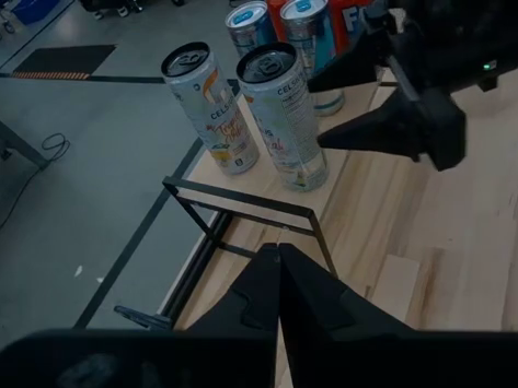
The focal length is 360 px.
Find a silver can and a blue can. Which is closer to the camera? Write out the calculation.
Silver can: pixel (195, 80), depth: about 34.0 cm
Blue can: pixel (249, 23), depth: about 39.7 cm
Comparison: 34.0 < 39.7
Closer to the camera: silver can
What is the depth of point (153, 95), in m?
2.548
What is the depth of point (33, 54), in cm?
392.6
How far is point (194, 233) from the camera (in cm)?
168.8
